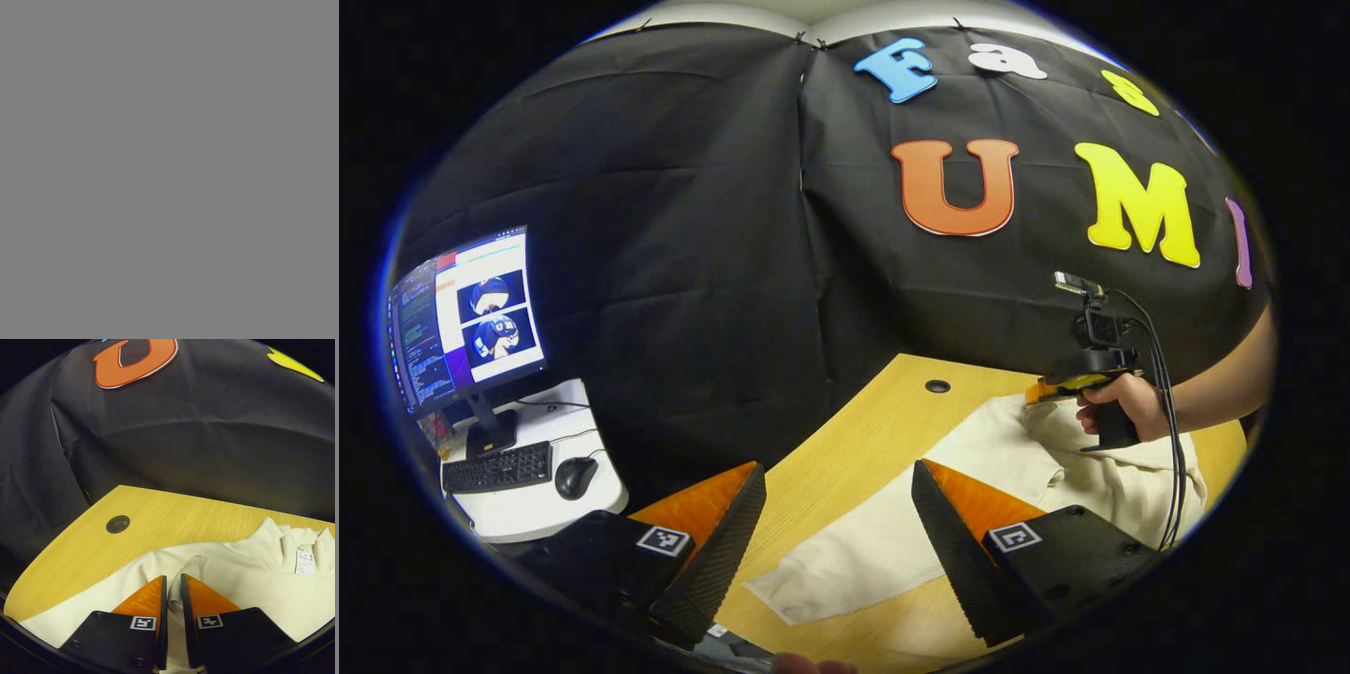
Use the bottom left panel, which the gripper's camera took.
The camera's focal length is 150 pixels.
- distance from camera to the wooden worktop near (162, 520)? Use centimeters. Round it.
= 29
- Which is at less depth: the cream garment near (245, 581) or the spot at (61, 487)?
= cream garment near (245, 581)
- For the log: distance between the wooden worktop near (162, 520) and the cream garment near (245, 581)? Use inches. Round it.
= 8
